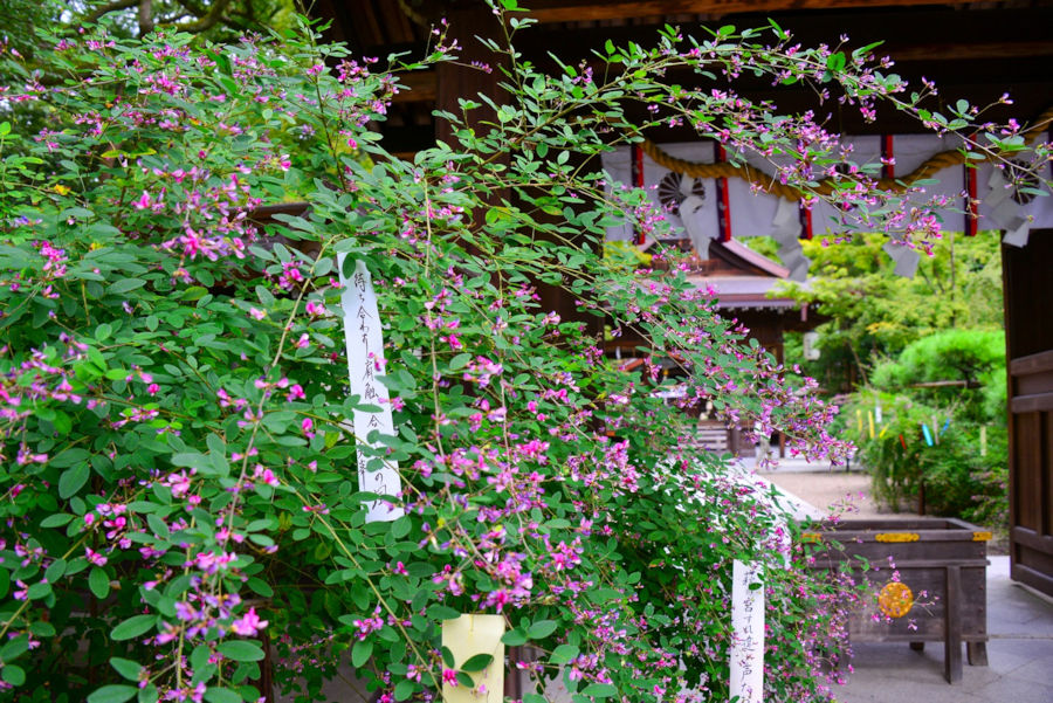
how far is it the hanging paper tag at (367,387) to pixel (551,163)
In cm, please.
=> 48.3 cm
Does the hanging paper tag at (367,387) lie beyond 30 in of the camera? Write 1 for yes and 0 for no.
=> 1
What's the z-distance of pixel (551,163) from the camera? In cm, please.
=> 186.1 cm
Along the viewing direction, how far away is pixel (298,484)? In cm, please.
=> 159.8 cm
